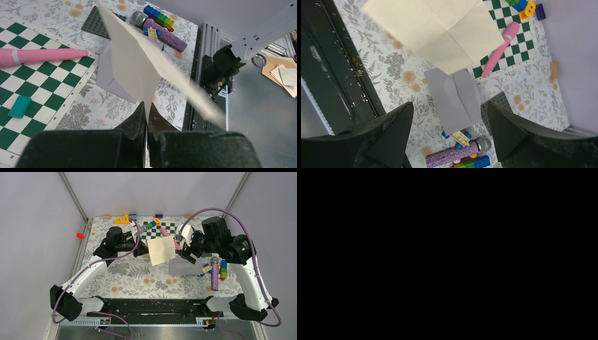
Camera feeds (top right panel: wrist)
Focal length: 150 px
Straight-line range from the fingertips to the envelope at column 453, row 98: 35 cm.
